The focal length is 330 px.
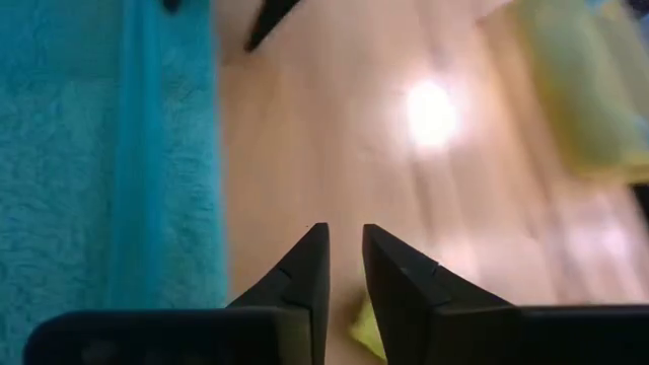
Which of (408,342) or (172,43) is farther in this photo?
(172,43)

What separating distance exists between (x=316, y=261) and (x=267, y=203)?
8.1cm

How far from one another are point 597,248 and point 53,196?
419 millimetres

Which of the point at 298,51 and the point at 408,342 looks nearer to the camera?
the point at 408,342

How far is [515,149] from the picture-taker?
29.9 centimetres

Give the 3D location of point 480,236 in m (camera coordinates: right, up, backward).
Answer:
(0.110, -0.039, -0.230)

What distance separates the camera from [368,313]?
0.527 feet

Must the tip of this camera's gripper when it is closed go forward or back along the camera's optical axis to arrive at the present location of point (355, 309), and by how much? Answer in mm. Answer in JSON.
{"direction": "forward", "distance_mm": 51}

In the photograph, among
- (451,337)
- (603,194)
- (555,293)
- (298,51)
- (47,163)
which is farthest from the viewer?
(603,194)

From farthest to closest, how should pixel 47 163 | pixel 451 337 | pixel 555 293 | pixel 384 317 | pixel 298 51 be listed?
pixel 555 293
pixel 298 51
pixel 47 163
pixel 384 317
pixel 451 337

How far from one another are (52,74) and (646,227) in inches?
22.92

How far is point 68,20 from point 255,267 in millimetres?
128

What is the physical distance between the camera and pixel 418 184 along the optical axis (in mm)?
214

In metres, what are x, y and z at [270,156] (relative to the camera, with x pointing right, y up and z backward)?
(-0.026, 0.012, -0.163)

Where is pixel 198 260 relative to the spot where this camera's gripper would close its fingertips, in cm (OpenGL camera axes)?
(-6.0, -1.3, -2.1)

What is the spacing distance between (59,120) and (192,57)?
0.205 feet

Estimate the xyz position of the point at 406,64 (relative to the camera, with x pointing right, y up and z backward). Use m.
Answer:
(0.064, 0.090, -0.253)

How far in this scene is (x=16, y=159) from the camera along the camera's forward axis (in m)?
0.112

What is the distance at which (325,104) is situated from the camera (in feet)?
0.639

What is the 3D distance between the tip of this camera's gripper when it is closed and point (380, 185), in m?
0.092

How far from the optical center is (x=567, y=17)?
0.350 metres

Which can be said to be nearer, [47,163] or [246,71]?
[47,163]

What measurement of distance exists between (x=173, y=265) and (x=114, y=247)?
0.84 inches

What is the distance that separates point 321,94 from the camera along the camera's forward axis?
0.643 ft

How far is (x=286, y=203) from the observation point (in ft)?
0.523

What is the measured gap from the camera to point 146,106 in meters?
0.139

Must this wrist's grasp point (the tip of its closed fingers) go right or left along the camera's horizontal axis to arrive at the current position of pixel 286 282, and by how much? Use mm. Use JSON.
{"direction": "left", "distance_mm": 18}
